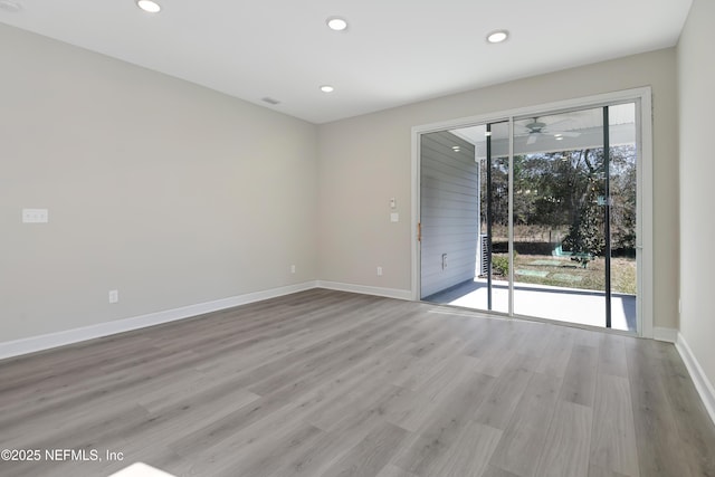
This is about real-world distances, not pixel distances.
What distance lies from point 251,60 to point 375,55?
1.34 metres

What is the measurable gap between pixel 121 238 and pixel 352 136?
11.8 ft

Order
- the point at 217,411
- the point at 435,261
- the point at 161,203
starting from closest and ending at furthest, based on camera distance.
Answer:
the point at 217,411 → the point at 161,203 → the point at 435,261

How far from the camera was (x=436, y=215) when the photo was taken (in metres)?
5.18

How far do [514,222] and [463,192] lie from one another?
114 cm

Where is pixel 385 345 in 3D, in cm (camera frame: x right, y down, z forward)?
(27, 102, 317)

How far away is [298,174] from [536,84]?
12.0 ft

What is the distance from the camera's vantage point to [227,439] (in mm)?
1773

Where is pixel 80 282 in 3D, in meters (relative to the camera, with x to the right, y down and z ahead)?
(-2.74, 0.43, 3.32)

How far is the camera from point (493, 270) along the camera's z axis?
4.36 meters

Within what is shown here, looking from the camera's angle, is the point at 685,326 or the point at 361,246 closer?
the point at 685,326

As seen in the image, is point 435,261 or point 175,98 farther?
point 435,261

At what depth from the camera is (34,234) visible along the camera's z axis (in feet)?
10.00

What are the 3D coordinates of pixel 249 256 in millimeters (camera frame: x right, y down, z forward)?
(-1590, 264, 4934)

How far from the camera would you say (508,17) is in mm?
2840

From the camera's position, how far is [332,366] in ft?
8.86

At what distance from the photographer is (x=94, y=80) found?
339 cm

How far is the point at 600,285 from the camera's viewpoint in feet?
12.0

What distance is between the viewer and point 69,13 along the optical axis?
9.16 feet

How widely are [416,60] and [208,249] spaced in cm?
342

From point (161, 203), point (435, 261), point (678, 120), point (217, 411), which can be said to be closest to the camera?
point (217, 411)

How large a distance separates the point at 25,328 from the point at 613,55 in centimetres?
626

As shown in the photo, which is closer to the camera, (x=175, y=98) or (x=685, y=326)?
(x=685, y=326)
